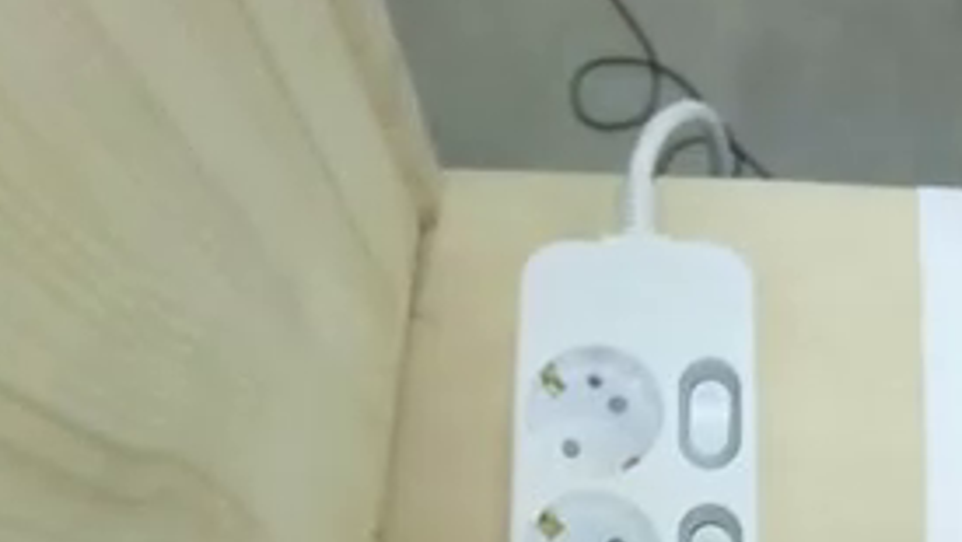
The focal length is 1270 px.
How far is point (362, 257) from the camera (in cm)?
32.9
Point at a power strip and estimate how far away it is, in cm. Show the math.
Position in the image: (634, 358)
Endpoints: (513, 513), (754, 516)
Size in pixels = √((754 − 513)² + (516 − 513)²) = 241 px
Physical size ≈ 6.7 cm
Distance = focal length × physical size ÷ size in pixels = 1270 × 6.7 ÷ 241 = 35.3 cm
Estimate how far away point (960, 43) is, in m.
1.443
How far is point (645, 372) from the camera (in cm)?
35.7
